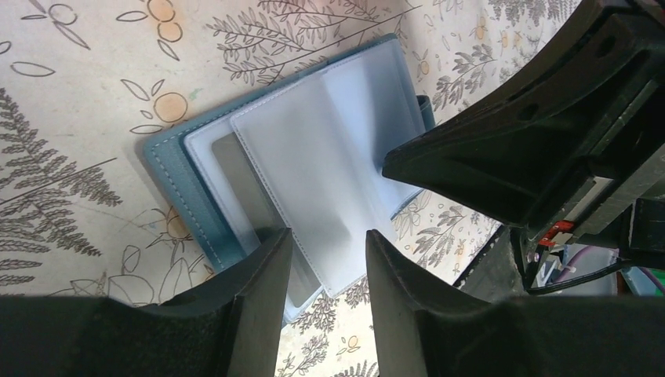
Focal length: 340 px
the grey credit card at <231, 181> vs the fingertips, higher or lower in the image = higher
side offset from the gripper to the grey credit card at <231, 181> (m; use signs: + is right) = -0.04
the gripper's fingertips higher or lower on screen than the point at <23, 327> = higher
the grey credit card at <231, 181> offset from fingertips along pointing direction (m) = 0.01
